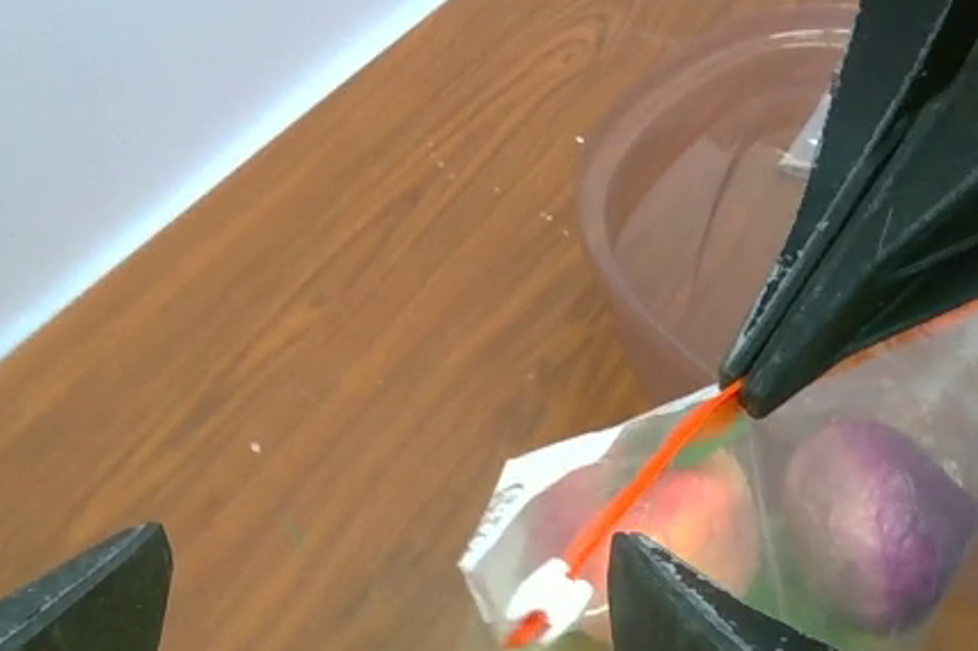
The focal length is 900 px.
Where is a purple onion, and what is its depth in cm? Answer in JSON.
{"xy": [880, 523], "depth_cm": 27.1}
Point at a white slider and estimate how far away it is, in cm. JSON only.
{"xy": [548, 592], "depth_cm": 20.1}
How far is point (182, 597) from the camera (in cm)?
48.9
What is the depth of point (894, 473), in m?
0.273
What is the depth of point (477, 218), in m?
0.654
